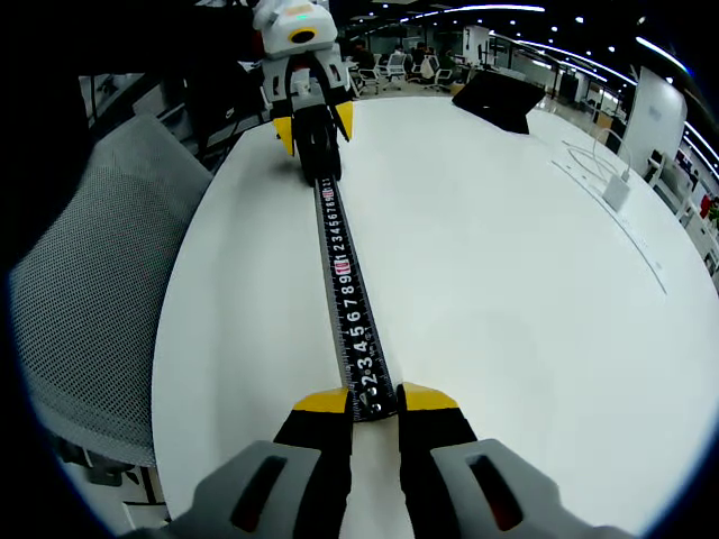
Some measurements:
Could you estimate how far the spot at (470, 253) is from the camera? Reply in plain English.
In camera coordinates, the spot at (470, 253) has a depth of 18.0 cm.
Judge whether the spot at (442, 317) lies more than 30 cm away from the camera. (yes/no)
No
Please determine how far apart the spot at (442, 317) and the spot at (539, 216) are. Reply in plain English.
distance from the spot at (442, 317) to the spot at (539, 216) is roughly 17.2 cm
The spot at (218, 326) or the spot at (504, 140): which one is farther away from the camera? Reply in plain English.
Of the spot at (218, 326) and the spot at (504, 140), the more distant from the viewpoint is the spot at (504, 140).
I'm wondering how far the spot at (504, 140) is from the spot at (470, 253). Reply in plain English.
Measured point to point, the spot at (470, 253) and the spot at (504, 140) are 31.5 cm apart.
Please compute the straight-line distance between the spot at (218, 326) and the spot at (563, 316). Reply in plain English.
As the crow flies, the spot at (218, 326) to the spot at (563, 316) is 26.9 cm.
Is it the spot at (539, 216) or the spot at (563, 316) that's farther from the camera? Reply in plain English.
Given the spot at (539, 216) and the spot at (563, 316), the farther one from the lens is the spot at (539, 216).
